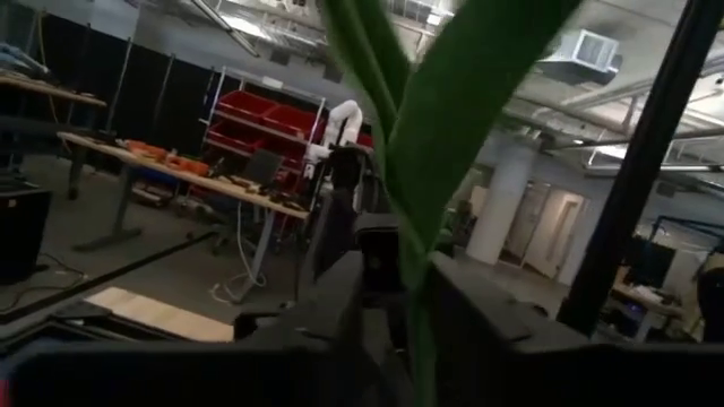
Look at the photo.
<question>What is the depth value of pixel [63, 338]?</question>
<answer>around 1.8 feet</answer>
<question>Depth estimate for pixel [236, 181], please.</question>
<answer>around 9.7 feet</answer>
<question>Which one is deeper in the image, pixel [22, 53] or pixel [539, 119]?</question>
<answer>pixel [539, 119]</answer>
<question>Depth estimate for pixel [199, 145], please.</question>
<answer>around 13.8 feet</answer>
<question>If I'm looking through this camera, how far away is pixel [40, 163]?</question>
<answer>around 12.6 feet</answer>
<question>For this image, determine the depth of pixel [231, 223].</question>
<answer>around 12.1 feet</answer>
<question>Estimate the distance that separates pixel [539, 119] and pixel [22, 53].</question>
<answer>around 19.5 feet</answer>
